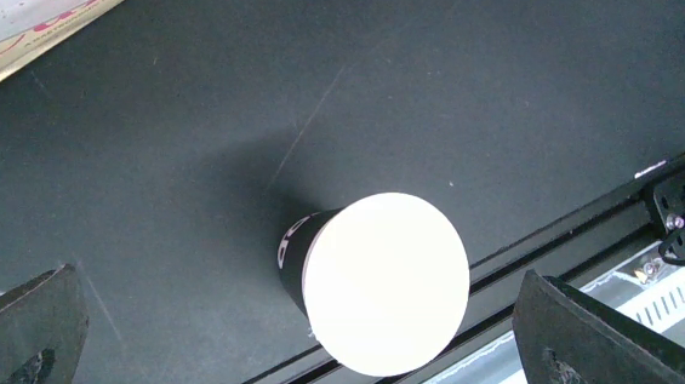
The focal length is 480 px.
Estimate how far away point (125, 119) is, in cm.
31.1
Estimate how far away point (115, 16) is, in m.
0.318
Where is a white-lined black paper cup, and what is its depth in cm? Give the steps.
Pixel: (376, 268)
Endpoints: (353, 204), (407, 370)
Span in the image = sqrt((407 - 353)^2 + (370 - 204)^2) = 175 px
True span ≈ 8.4 cm
Distance from the camera = focal length * true span / span in the image = 480 * 8.4 / 175 = 23.0 cm
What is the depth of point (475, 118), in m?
0.389
